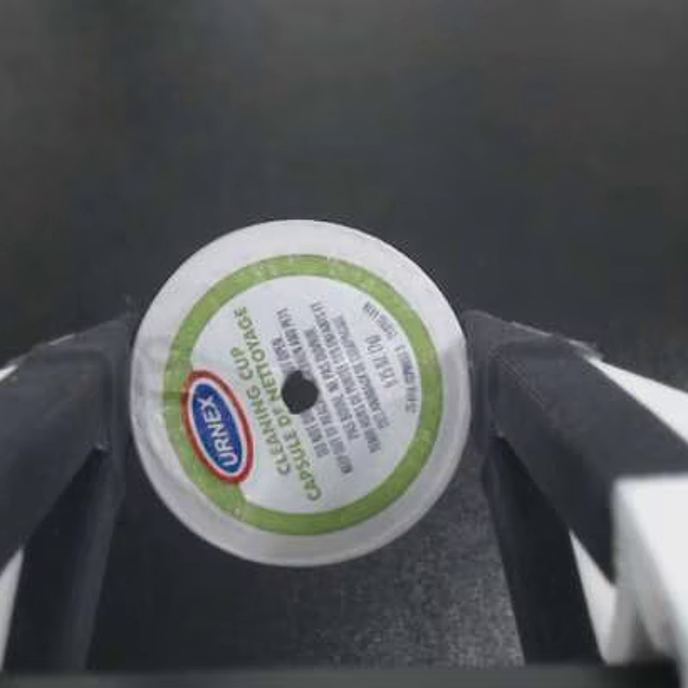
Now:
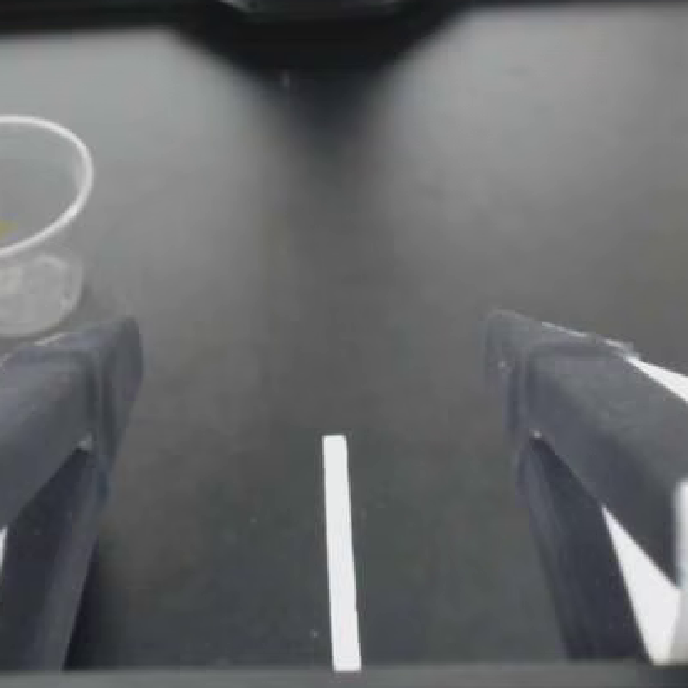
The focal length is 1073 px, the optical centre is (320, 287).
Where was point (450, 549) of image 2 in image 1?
[211, 575]
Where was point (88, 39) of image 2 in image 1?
out of view
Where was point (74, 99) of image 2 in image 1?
out of view
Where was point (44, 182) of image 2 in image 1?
out of view
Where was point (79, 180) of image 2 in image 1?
out of view
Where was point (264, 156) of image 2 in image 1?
out of view
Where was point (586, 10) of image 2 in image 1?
out of view
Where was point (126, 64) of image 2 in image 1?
out of view
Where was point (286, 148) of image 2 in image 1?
out of view
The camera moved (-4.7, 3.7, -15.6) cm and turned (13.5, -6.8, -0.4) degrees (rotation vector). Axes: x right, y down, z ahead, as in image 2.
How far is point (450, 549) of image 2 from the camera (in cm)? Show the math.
Same point in image 1: (211, 575)
Lens distortion: small
With the camera's turn undone = (211, 575) rotated by (-13.5, 6.8, 0.4) degrees = (332, 867)
Disparity in y = 867 - 549 = 318 px
Pixels from centre = 867 - 287 = 580 px
Depth = (focal length * move down - pixels from centre * move ahead) / disparity = (1073 * 3.7 - 580 * (-15.6)) / 318 = (3970.1 - (-9048)) / 318 = 13018.1 / 318 = 40.9 cm
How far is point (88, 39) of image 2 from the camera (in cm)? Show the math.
Same point in image 1: out of view, so can't triangulate
Estimated depth: about 63.4 cm
